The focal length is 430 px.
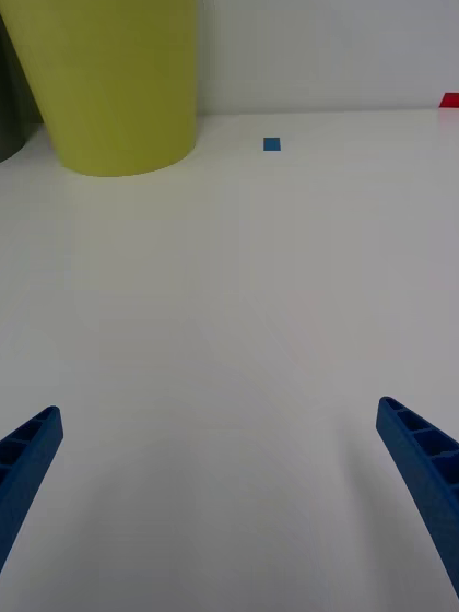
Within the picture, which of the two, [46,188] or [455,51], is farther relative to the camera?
[455,51]

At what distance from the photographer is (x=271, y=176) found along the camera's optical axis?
0.425 metres

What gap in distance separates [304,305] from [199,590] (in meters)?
0.172

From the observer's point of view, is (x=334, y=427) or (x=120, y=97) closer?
(x=334, y=427)

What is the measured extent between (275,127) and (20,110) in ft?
1.100

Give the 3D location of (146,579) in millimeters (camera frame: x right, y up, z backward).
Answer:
(-32, -106, -167)

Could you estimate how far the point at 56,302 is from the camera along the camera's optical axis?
29.0 cm

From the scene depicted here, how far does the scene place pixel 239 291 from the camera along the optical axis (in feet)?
0.968

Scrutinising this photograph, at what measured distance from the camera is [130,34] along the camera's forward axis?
0.346 m

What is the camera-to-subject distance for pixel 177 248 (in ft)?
1.098

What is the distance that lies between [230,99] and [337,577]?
0.539 meters

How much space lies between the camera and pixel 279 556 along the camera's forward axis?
6.80 inches

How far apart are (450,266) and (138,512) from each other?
0.262 m

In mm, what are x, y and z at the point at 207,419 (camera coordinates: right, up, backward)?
(-11, -58, -221)

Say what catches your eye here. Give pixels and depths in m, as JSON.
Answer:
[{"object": "light green bin", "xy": [103, 50], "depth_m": 0.348}]

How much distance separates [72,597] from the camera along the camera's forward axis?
163mm

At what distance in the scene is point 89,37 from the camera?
33.9cm
